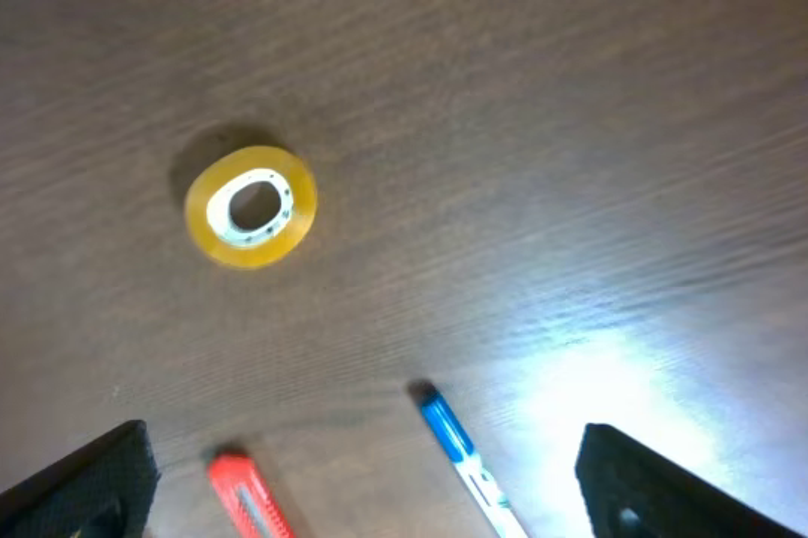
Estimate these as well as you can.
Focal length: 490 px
Would the yellow tape roll survive a crop that discards everything to the left of the gripper?
Answer:
No.
If the yellow tape roll had to be moved to sit on the centre marker, should it go left or right?
Answer:
Right.
